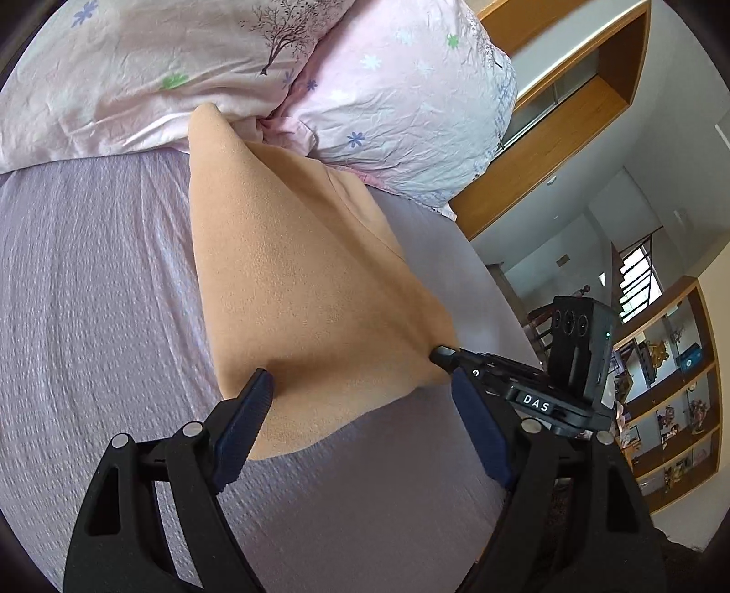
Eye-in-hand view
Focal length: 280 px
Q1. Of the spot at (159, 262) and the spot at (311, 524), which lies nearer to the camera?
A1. spot at (311, 524)

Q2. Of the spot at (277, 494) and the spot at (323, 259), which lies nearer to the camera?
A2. spot at (277, 494)

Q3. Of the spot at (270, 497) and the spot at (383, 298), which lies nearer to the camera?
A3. spot at (270, 497)

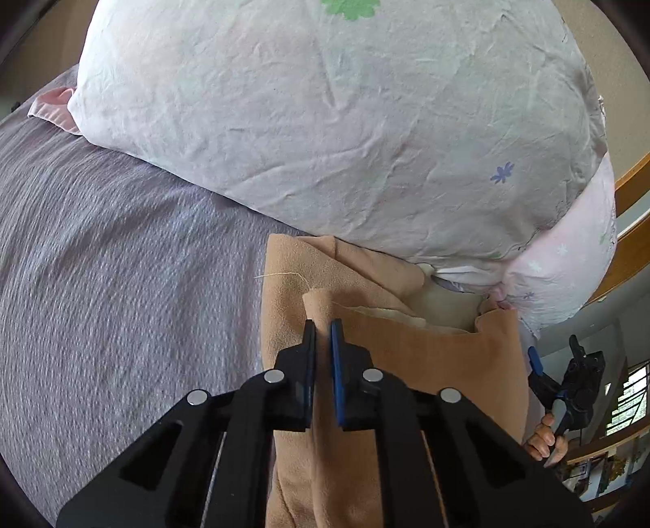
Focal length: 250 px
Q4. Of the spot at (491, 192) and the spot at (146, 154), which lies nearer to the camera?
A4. spot at (146, 154)

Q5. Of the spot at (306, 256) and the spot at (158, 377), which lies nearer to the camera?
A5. spot at (158, 377)

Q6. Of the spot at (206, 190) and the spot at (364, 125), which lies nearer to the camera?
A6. spot at (364, 125)

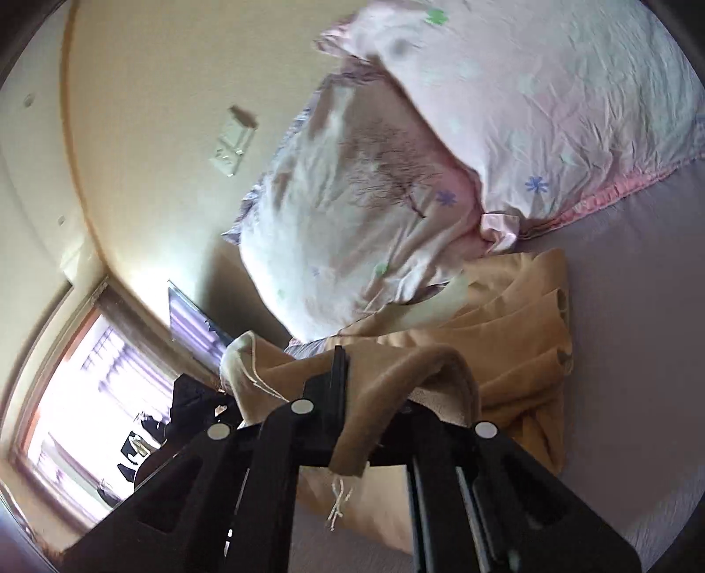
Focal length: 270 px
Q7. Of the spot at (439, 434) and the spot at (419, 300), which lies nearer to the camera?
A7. spot at (439, 434)

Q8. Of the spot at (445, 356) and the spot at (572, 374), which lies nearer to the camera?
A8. spot at (445, 356)

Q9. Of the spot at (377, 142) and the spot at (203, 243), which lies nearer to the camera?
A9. spot at (377, 142)

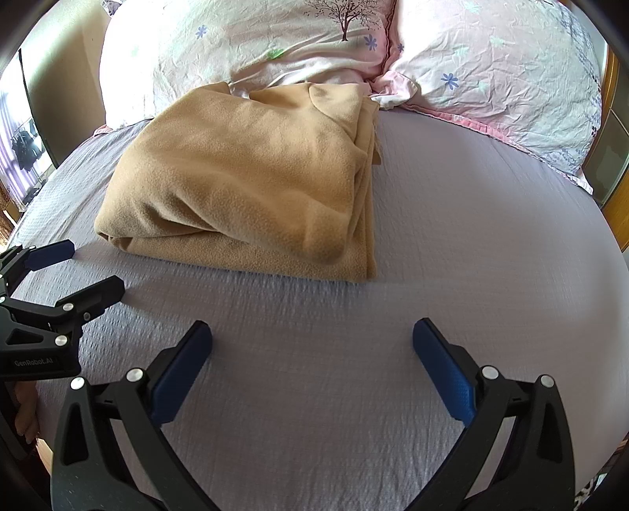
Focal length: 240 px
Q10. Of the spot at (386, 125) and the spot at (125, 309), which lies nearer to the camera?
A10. spot at (125, 309)

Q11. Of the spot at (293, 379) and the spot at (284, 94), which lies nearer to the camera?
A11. spot at (293, 379)

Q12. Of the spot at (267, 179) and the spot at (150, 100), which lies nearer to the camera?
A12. spot at (267, 179)

